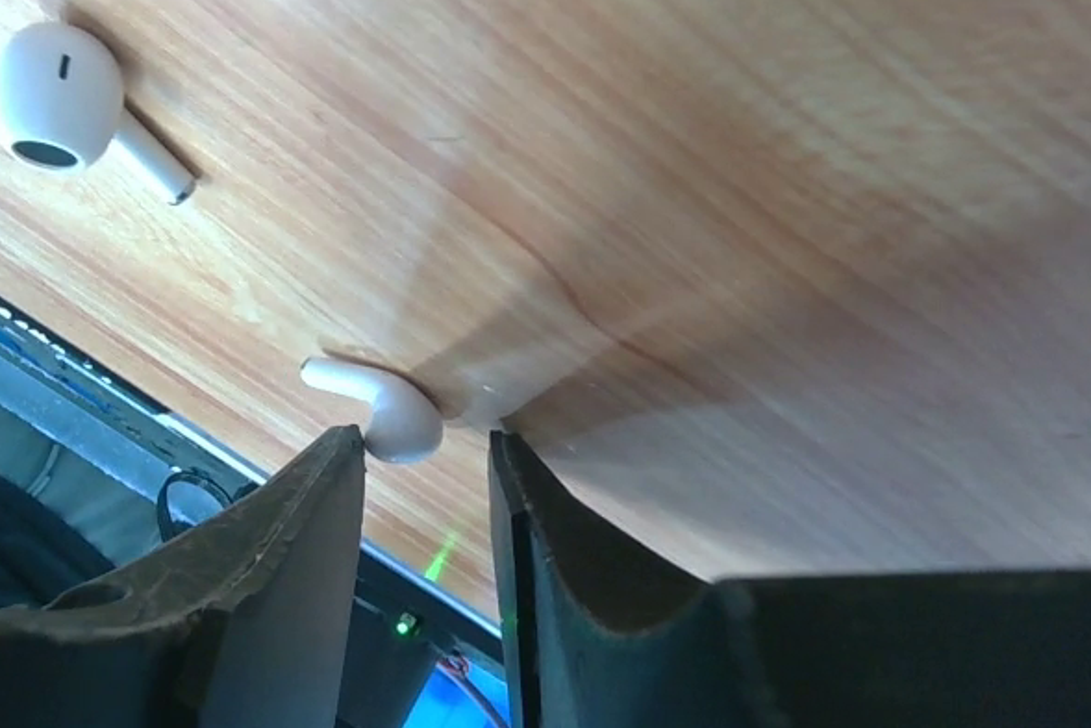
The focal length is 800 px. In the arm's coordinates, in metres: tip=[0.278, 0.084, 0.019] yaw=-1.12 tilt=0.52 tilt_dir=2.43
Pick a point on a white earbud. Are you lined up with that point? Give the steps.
White earbud: pixel (406, 419)
Going straight down, the gripper lands at: (441, 424)
Offset right in the picture ≈ -0.006 m
Offset up in the picture ≈ 0.001 m
Picture right, in the arm's axes = (cos(yaw), sin(yaw)) = (cos(-1.12), sin(-1.12)) = (0.436, -0.900)
Picture up, in the arm's axes = (-sin(yaw), cos(yaw)) = (0.900, 0.436)
Move = offset right * picture right + offset up * picture up = -0.006 * (0.436, -0.900) + 0.001 * (0.900, 0.436) = (-0.002, 0.006) m
New position = tip + move = (0.278, 0.084) + (-0.002, 0.006) = (0.276, 0.090) m
Distance to move = sqrt((-0.002)^2 + 0.006^2) = 0.006 m
Lined up (within 0.02 m)? 0.006 < 0.02, so yes
